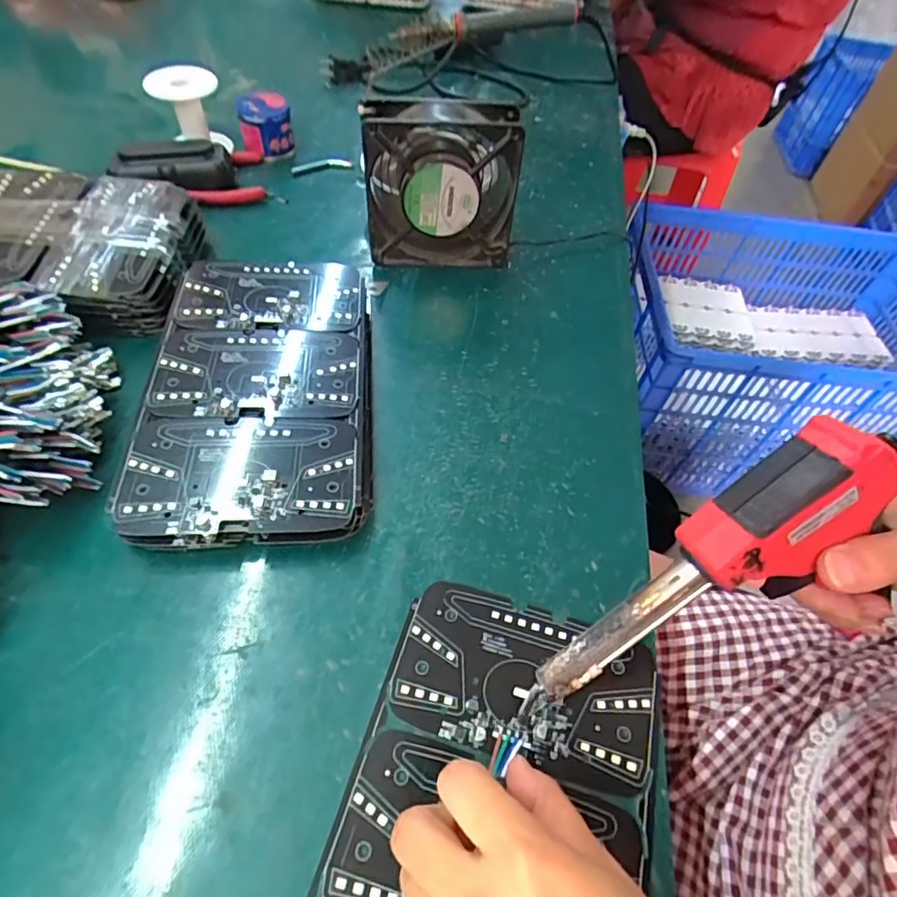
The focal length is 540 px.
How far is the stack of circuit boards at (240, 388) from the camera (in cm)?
36.8
